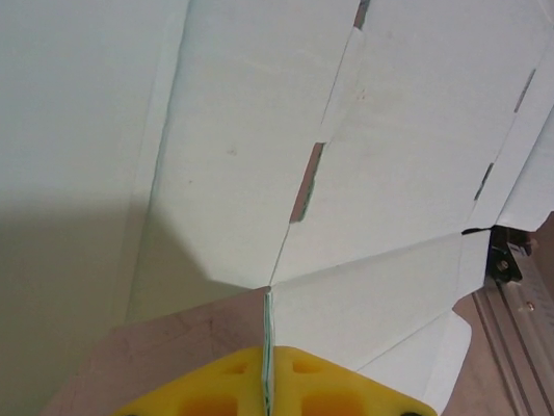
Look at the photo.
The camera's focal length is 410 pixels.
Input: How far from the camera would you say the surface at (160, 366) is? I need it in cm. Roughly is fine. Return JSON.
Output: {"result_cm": 25}
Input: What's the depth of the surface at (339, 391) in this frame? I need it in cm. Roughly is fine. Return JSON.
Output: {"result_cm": 7}
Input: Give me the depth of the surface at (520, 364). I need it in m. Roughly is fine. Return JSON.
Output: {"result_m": 0.40}
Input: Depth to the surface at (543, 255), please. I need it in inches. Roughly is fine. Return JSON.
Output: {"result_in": 22}
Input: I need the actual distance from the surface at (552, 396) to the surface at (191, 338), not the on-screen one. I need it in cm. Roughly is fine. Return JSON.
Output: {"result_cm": 35}
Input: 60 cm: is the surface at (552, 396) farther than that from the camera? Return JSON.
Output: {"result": false}
